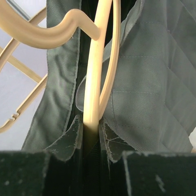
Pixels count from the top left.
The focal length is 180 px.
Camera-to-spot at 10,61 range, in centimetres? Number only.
55
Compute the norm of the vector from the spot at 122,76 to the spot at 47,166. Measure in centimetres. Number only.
16
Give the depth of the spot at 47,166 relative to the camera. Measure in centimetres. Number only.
3
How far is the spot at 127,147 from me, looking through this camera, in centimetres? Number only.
8
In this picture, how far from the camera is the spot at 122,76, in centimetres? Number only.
18
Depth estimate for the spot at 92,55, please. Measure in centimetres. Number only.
13
